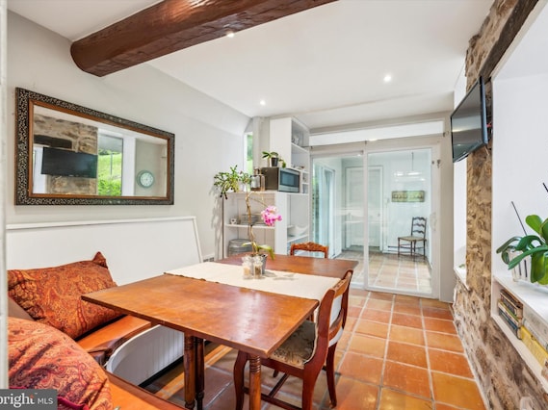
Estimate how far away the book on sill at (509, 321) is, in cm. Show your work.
Edge pixels: (497, 303), (520, 333)
Real span: about 20.8 cm
Apparent span = sqrt((520 - 497)^2 + (333 - 303)^2) = 38 px
Focal length: about 250 px
Depth = focal length * real span / apparent span = 250 * 20.8 / 38 = 136.8 cm
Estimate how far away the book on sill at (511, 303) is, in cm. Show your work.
Edge pixels: (500, 288), (519, 322)
Real span: about 21.3 cm
Apparent span = sqrt((519 - 500)^2 + (322 - 288)^2) = 39 px
Depth = focal length * real span / apparent span = 250 * 21.3 / 39 = 136.5 cm
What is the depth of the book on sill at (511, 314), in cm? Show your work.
Edge pixels: (497, 302), (522, 320)
Real span: about 17.2 cm
Apparent span = sqrt((522 - 497)^2 + (320 - 302)^2) = 31 px
Depth = focal length * real span / apparent span = 250 * 17.2 / 31 = 138.7 cm
